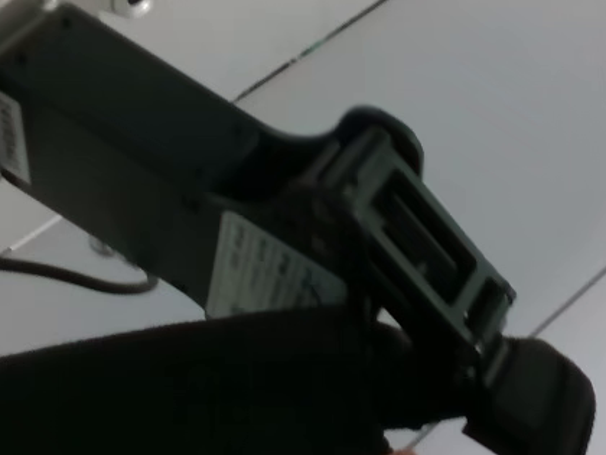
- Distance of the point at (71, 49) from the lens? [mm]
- 215 mm
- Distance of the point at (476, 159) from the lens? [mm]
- 714 mm
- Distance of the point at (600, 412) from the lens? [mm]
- 525 mm
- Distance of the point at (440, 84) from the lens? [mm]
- 796 mm
